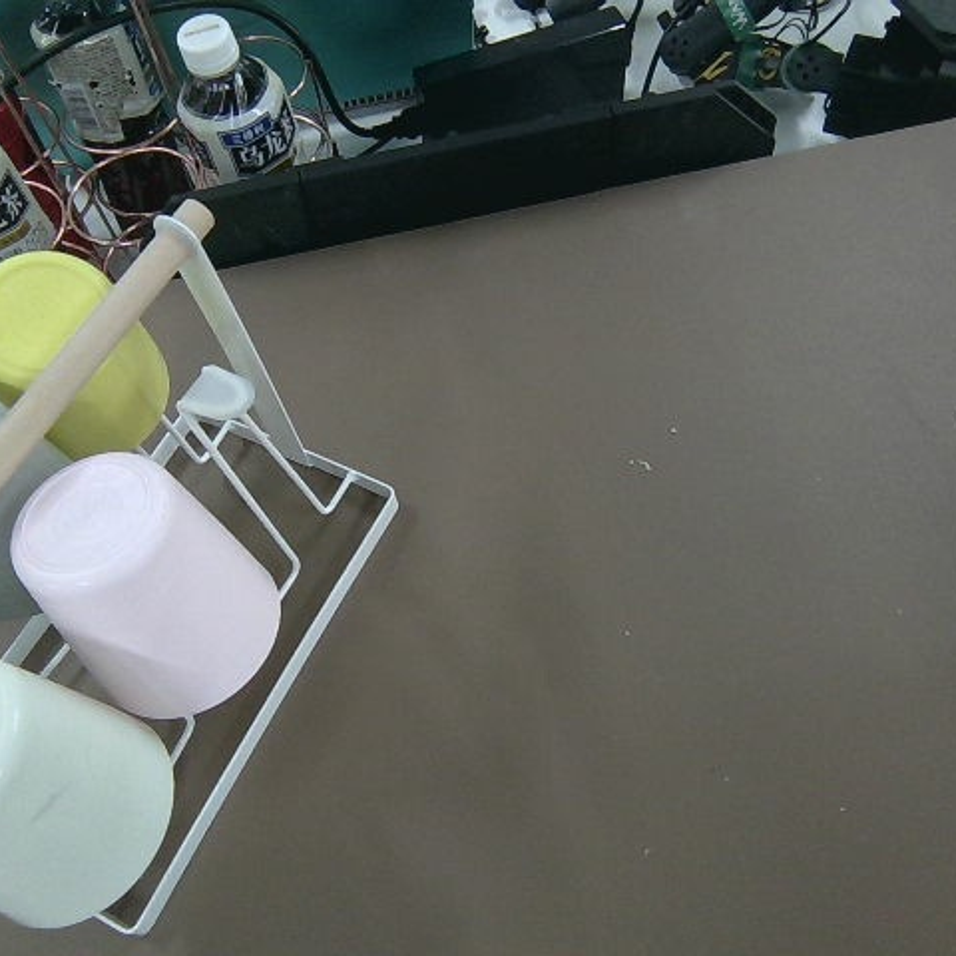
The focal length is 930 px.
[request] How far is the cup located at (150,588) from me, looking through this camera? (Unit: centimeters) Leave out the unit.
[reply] 29.9
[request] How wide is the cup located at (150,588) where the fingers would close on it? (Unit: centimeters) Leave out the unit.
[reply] 6.2
